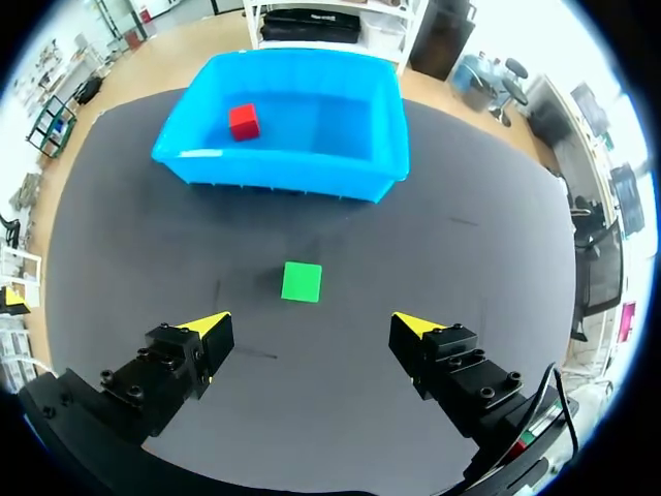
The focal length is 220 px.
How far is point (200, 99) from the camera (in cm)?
19.0
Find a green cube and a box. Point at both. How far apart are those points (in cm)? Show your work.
Green cube: pixel (301, 280), depth ≈ 17.2 cm
Box: pixel (278, 171), depth ≈ 17.5 cm
Difference in the image plane ≈ 9.2 cm
Depth difference = 17.5 - 17.2 = 0.3 cm
Distance = √(difference in the image plane² + depth difference²) = √(9.2² + 0.3²) = 9.2 cm
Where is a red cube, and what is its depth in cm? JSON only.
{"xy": [244, 120], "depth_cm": 20.0}
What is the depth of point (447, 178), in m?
0.230
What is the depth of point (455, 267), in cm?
20.7
